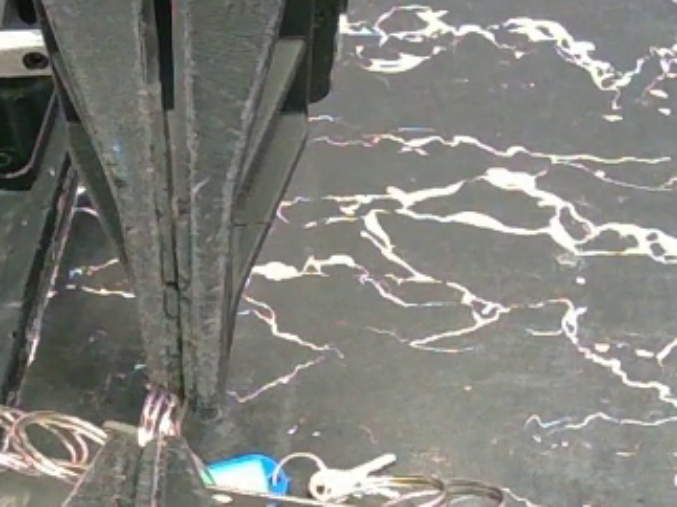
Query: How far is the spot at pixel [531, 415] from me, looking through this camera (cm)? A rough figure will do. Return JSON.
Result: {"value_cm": 33}
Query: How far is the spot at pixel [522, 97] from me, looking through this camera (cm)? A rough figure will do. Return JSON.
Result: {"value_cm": 44}
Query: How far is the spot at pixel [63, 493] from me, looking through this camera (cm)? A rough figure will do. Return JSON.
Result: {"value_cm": 30}
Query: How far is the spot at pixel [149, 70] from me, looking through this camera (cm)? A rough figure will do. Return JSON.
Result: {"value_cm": 15}
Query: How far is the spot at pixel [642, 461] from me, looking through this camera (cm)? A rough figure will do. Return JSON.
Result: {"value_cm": 32}
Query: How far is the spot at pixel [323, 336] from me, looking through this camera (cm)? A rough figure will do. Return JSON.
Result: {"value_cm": 35}
